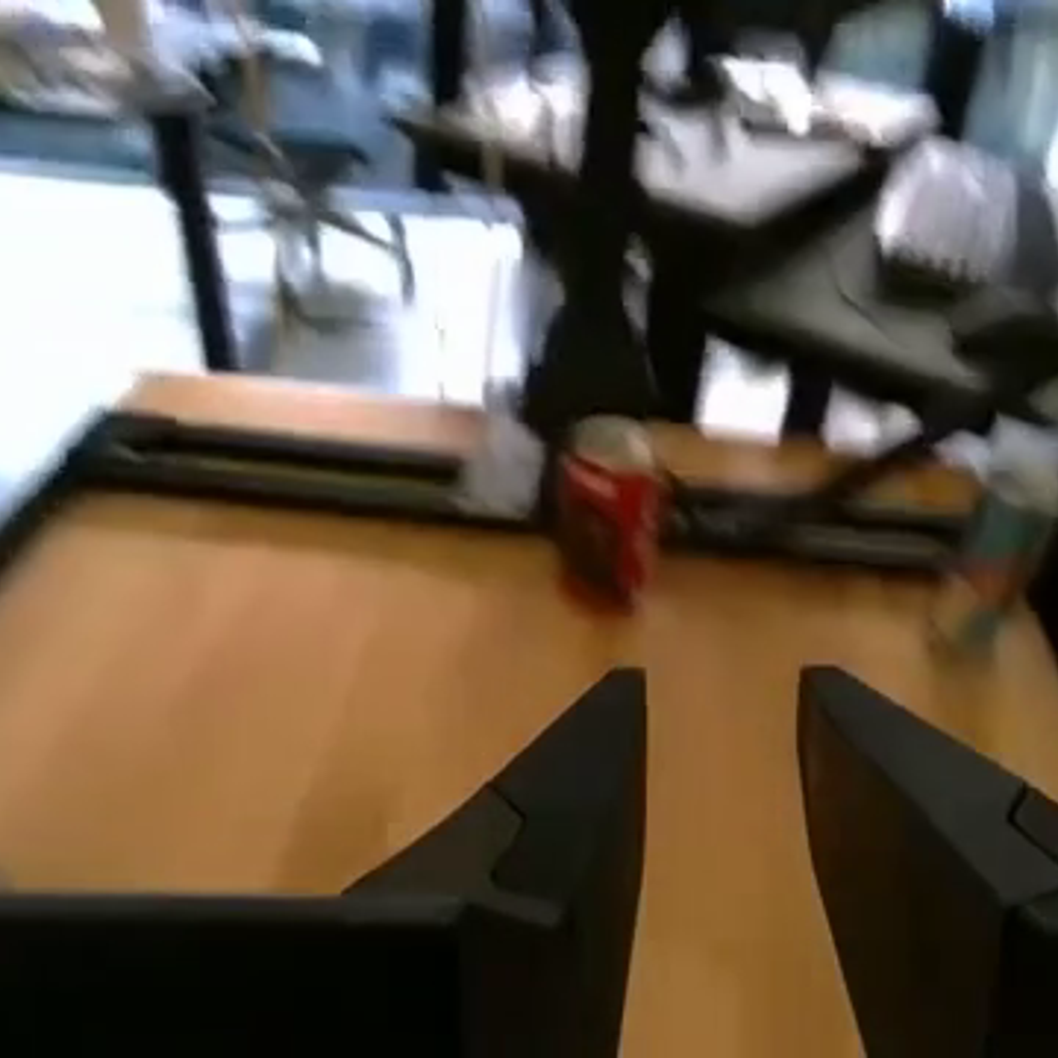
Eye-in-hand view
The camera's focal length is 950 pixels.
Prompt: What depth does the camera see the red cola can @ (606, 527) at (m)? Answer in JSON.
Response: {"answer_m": 0.600}

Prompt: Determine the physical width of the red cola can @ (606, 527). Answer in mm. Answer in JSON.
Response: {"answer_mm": 68}

